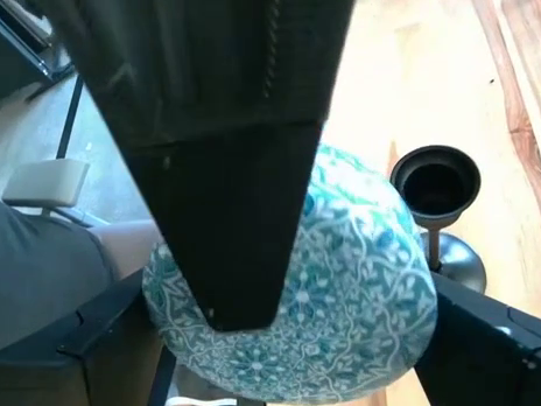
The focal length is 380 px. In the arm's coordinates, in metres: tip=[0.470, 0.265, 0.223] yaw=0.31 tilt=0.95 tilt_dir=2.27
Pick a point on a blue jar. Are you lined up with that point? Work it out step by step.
Blue jar: at (365, 252)
Going straight down, the gripper lands at: (401, 355)
Error right in the picture ≈ 0.028 m (measured in the arm's xy plane; from this camera angle, the point appears left of the landing spot)
Error up in the picture ≈ -0.009 m (measured in the arm's xy plane; from this camera angle, the point appears above the landing spot)
Picture right, in the arm's axes = (cos(yaw), sin(yaw)) = (cos(0.31), sin(0.31)) = (0.952, 0.305)
Picture up, in the arm's axes = (-sin(yaw), cos(yaw)) = (-0.305, 0.952)
Move = error right × picture right + error up × picture up = 0.028 × (0.952, 0.305) + (-0.009) × (-0.305, 0.952) = (0.029, 0.000) m
Goal = tip + move = (0.470, 0.265) + (0.029, 0.000) = (0.499, 0.265) m
Length of the move = √(0.029² + 0.000²) = 0.029 m
Lined up (within 0.02 m)? 0.029 ≥ 0.02, so no
